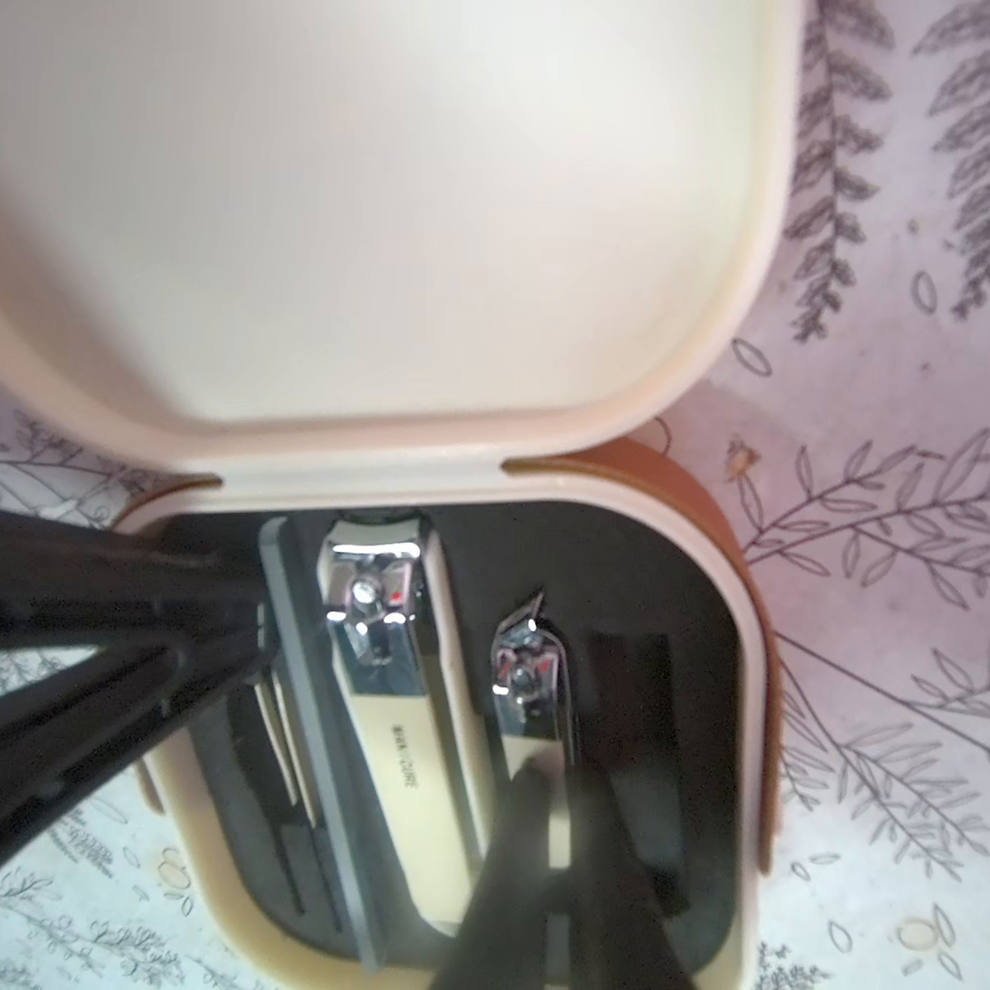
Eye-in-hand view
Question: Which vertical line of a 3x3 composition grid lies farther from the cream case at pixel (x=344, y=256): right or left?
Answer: right

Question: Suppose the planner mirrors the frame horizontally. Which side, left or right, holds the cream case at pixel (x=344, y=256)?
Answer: right

